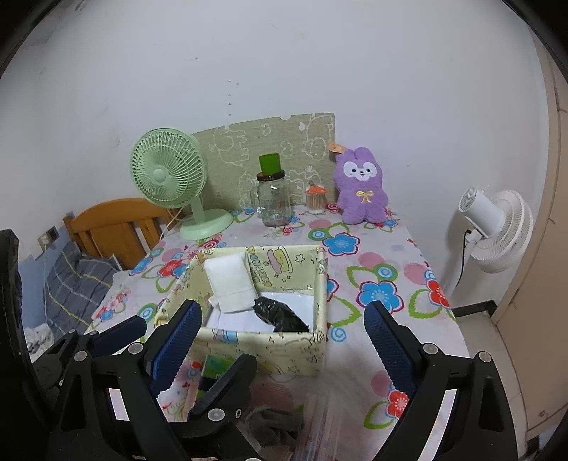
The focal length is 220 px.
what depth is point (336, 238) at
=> 493 mm
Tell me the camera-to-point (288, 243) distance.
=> 501 mm
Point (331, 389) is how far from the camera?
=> 213 mm
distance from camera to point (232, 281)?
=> 307 mm
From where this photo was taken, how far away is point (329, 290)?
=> 356 mm
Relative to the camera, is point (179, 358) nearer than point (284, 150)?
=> yes
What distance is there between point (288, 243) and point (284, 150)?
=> 290 mm
